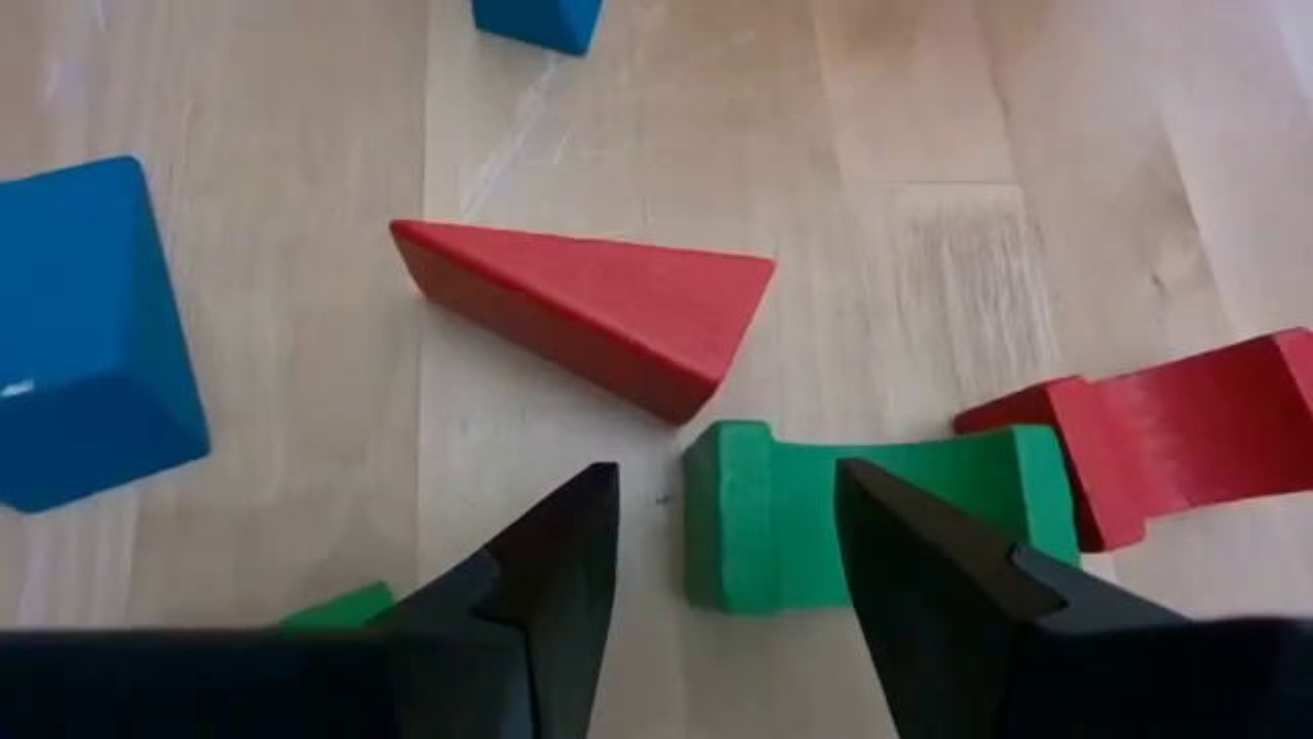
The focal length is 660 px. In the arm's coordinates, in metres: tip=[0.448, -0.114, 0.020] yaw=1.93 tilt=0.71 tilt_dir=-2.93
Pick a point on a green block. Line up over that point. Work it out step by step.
Green block: at (764, 565)
Going straight down, the gripper lands at: (723, 485)
Gap right in the image ≈ 0.006 m
Gap up in the image ≈ -0.013 m
Image right, in the arm's axes = (cos(yaw), sin(yaw)) = (cos(1.93), sin(1.93)) = (-0.352, 0.936)
Image up, in the arm's axes = (-sin(yaw), cos(yaw)) = (-0.936, -0.352)
Move = gap right * image right + gap up * image up = 0.006 * (-0.352, 0.936) + (-0.013) * (-0.936, -0.352) = (0.010, 0.010) m
Target = tip + move = (0.448, -0.114) + (0.010, 0.010) = (0.458, -0.104) m
Distance to move = sqrt(0.010^2 + 0.010^2) = 0.014 m
Lined up to begin with (within 0.02 m)? 0.014 < 0.02, so yes
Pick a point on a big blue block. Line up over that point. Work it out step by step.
Big blue block: at (103, 417)
Going straight down, the gripper lands at: (723, 485)
Gap right in the image ≈ -0.099 m
Gap up in the image ≈ 0.008 m
Image right, in the arm's axes = (cos(yaw), sin(yaw)) = (cos(1.93), sin(1.93)) = (-0.352, 0.936)
Image up, in the arm's axes = (-sin(yaw), cos(yaw)) = (-0.936, -0.352)
Move = gap right * image right + gap up * image up = -0.099 * (-0.352, 0.936) + 0.008 * (-0.936, -0.352) = (0.027, -0.095) m
Target = tip + move = (0.448, -0.114) + (0.027, -0.095) = (0.475, -0.209) m
Distance to move = sqrt(0.027^2 + (-0.095)^2) = 0.099 m
Lined up to begin with (within 0.02 m)? 0.099 >= 0.02, so no
